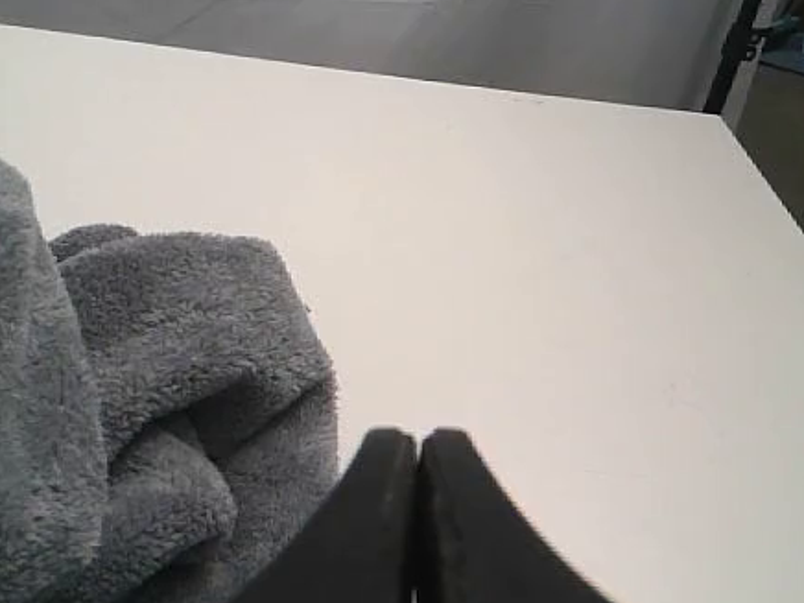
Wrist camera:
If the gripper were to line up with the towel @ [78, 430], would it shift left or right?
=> left
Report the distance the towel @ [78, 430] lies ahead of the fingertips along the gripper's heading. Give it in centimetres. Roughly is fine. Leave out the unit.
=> 12
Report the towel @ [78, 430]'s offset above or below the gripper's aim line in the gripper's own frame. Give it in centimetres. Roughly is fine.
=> 5 down
